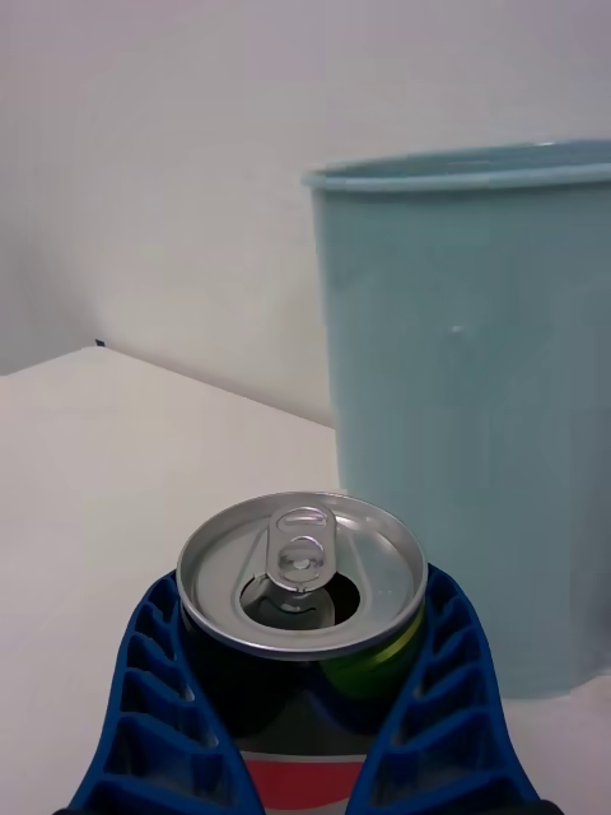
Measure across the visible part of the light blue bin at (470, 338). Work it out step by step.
True span ~ 26.2 cm
Edges: (457, 153), (508, 696)
Span in pixels = sqrt((508 - 457)**2 + (696 - 153)**2) = 545 px
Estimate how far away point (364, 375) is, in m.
0.188
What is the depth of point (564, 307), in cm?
13.8
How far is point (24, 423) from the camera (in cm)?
53.0
